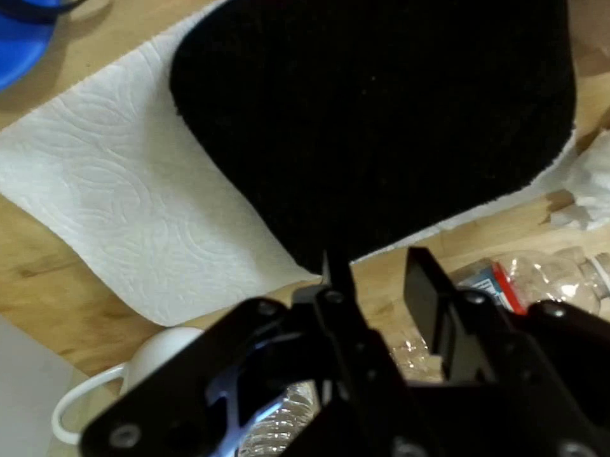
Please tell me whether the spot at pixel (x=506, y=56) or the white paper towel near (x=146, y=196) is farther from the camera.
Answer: The white paper towel near (x=146, y=196)
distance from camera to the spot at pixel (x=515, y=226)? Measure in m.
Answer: Approximately 0.28 m
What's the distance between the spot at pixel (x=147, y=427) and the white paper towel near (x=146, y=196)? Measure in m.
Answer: Approximately 0.18 m
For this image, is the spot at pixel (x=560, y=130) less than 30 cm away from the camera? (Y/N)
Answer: Y
